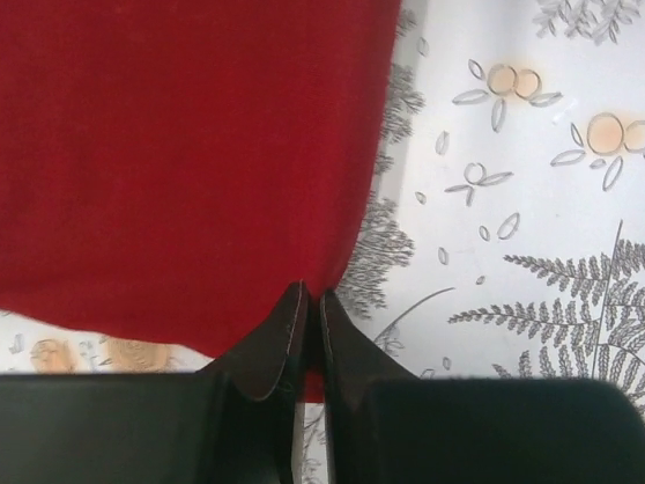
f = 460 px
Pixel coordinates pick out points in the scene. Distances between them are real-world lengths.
The distance from the spot at x=173, y=184 to the spot at x=548, y=56 is 13.1 centimeters.
The vector from the spot at x=541, y=103 to the spot at x=454, y=24 has a length of 3.8 centimeters.
Straight-line distance, the spot at x=179, y=330 to the spot at x=399, y=140: 10.2 centimeters.
By my estimate, the spot at x=548, y=56 is 14.6 centimeters from the camera.
From where the picture was taken, the spot at x=541, y=103 is about 14.7 centimeters away.
The camera's distance to the spot at x=454, y=24 comes out to 14.9 centimeters.
